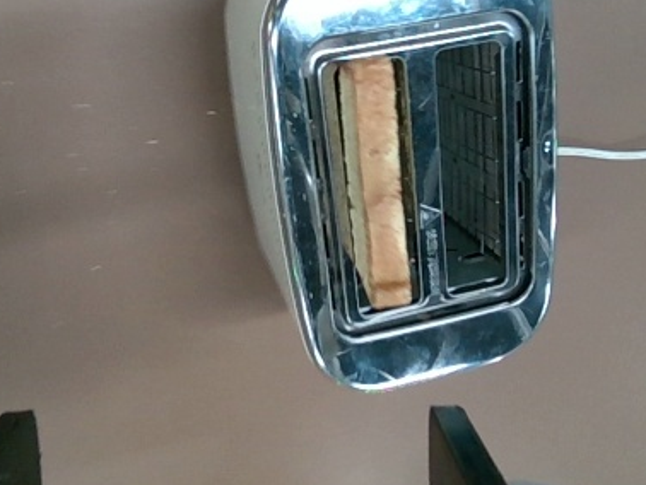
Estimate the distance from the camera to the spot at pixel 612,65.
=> Roughly 55.6 centimetres.
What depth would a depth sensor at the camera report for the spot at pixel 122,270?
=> Roughly 51.5 centimetres.
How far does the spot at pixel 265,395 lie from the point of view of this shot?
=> Roughly 59.5 centimetres.
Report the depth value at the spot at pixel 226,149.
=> Roughly 49.9 centimetres.
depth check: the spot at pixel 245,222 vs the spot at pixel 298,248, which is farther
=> The spot at pixel 245,222.
